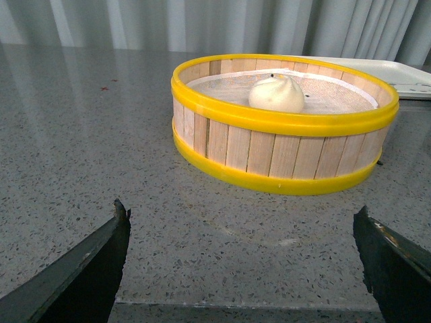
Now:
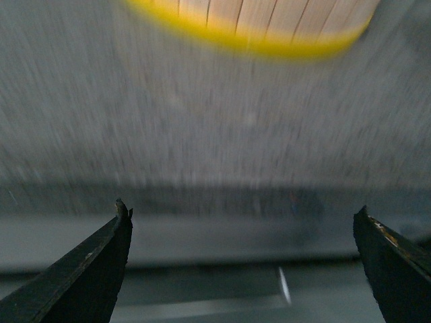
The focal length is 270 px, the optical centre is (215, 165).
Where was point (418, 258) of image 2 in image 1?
on the gripper
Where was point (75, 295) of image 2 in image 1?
on the gripper
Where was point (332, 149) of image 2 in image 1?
hidden
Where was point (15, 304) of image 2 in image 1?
on the gripper
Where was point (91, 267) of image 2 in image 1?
on the gripper
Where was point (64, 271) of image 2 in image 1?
on the gripper
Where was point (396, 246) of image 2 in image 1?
on the gripper
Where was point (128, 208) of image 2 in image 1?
on the gripper
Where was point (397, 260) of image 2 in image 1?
on the gripper
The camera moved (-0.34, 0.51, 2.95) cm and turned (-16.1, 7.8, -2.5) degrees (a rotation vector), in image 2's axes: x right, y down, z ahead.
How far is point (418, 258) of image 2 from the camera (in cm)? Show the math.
Match in image 1: it moves with the camera, so can't triangulate
Estimated depth: about 7.3 cm
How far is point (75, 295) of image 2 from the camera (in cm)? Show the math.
Match in image 1: it moves with the camera, so can't triangulate
Estimated depth: about 6.7 cm
